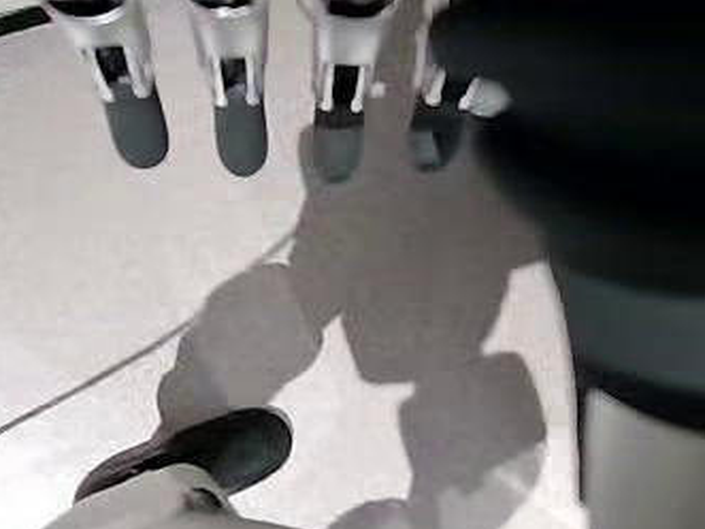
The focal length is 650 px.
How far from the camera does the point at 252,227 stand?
68.5cm

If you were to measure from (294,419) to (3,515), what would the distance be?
0.927ft

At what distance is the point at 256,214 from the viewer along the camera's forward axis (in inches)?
27.17

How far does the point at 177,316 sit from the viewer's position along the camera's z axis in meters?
0.633

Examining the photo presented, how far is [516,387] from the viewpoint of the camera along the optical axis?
71.1 centimetres

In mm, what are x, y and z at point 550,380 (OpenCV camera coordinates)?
(213, 128, 723)

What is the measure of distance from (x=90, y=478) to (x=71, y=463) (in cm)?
2.5

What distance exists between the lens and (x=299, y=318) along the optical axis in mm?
668

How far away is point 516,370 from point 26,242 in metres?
0.516

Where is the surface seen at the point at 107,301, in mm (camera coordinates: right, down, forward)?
(-238, 35, 618)

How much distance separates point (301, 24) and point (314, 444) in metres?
0.454

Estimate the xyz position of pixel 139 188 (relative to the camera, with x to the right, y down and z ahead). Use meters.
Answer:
(-0.214, -0.074, 0.663)

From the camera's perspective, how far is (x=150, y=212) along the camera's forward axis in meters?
0.659

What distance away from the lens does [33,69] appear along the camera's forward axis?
669mm

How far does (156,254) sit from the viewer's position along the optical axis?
648 millimetres

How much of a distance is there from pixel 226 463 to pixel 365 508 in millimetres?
151

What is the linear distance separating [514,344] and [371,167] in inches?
9.67

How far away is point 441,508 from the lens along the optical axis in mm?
645
